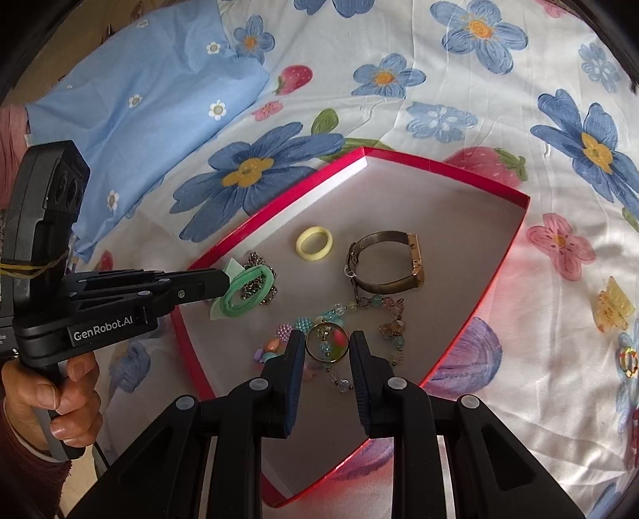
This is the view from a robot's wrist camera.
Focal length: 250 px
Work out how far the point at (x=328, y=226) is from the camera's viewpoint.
Its depth is about 238 millimeters.

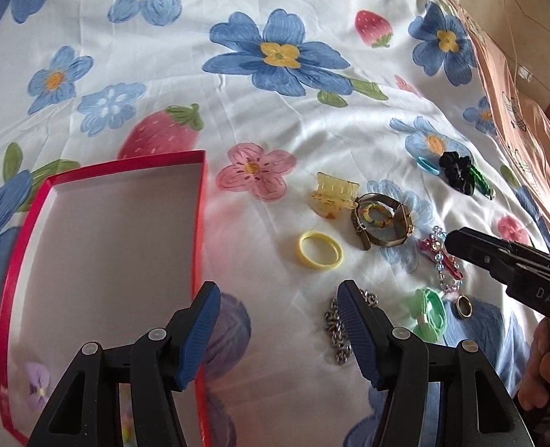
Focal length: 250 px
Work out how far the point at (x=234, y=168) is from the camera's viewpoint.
Its depth is about 249 millimeters.

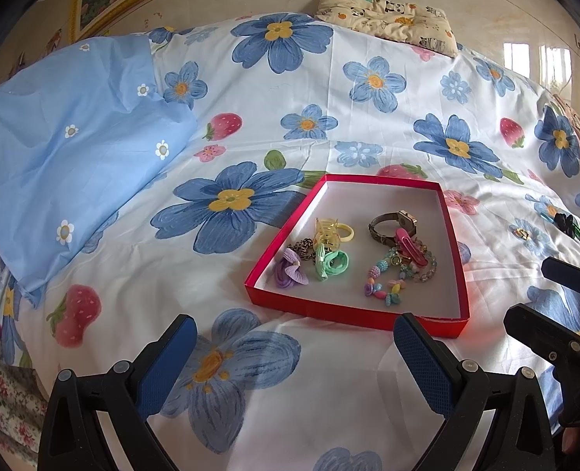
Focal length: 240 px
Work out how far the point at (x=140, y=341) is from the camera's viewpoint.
Its depth is about 199 millimeters.

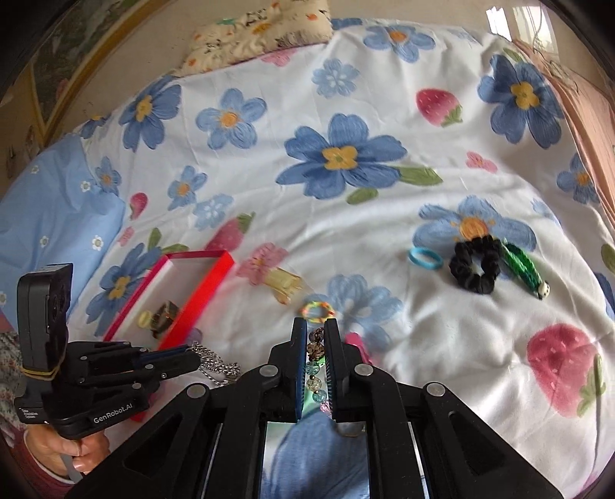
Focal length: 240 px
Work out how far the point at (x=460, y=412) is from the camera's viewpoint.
Its depth is about 49 millimeters.

